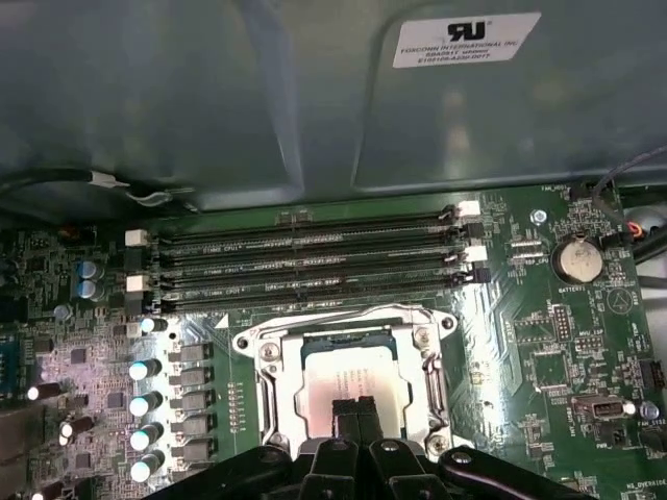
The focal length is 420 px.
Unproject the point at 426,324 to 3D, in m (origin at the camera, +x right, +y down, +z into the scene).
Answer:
(0.043, 0.032, 0.187)

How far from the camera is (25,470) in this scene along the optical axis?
0.18 meters

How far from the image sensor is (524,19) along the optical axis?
0.09 metres

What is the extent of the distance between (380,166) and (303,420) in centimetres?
11.2

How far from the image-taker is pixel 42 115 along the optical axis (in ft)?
0.36

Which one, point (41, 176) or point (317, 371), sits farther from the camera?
point (317, 371)

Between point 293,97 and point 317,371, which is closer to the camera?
point 293,97

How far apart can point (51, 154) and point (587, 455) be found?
0.803ft

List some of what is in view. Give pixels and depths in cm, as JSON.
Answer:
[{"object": "silver cpu cover", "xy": [429, 367], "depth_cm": 18.3}, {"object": "coin battery", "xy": [575, 259], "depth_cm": 19.2}]

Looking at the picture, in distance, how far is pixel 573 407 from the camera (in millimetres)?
187

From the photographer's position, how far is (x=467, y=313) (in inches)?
7.59

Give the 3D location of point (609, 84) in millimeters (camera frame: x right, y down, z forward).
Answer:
(82, -50, 120)

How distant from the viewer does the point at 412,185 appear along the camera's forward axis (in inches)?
7.65

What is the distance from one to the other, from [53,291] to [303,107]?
15.4cm

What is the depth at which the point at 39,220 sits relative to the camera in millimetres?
169

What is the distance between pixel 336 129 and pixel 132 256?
106 mm

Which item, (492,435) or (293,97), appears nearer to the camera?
(293,97)

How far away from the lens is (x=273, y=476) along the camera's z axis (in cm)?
10.0
